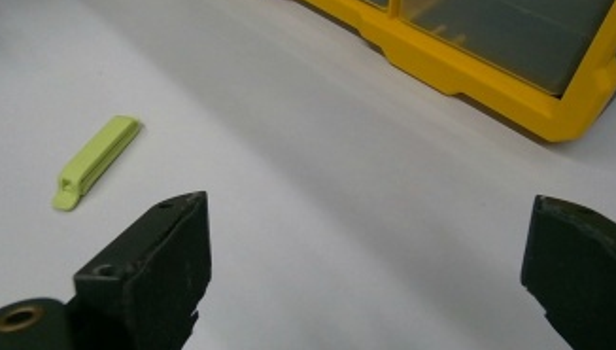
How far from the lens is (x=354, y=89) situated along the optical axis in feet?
0.881

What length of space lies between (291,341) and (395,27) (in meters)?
0.203

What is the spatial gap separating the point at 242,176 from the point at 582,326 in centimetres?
17.9

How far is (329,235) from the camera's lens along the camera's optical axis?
0.660 feet

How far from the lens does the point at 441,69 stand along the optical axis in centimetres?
24.9

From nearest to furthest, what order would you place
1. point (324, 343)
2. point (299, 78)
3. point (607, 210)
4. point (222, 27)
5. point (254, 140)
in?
1. point (324, 343)
2. point (607, 210)
3. point (254, 140)
4. point (299, 78)
5. point (222, 27)

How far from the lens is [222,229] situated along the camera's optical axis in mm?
208

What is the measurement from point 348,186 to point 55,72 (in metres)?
0.234

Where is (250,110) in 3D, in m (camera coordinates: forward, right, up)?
(0.263, -0.036, 0.041)

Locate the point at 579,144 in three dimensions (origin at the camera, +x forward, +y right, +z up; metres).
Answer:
(0.227, 0.155, 0.017)

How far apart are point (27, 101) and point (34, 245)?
0.124 meters

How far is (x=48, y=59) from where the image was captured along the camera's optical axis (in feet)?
1.031

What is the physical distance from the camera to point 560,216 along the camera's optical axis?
8.3 cm

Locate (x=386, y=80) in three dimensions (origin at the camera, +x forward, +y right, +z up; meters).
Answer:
(0.273, 0.052, 0.063)

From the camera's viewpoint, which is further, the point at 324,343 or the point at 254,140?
the point at 254,140

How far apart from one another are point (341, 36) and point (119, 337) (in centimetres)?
28.0

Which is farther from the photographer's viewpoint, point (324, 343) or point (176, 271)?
point (324, 343)

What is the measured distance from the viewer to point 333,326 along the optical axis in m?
0.173

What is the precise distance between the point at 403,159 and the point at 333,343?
0.107 m

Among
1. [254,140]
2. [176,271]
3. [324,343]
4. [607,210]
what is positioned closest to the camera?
[176,271]

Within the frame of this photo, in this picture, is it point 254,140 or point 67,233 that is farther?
point 254,140

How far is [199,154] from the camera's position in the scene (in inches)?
9.55

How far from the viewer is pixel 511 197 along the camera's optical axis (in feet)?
0.679
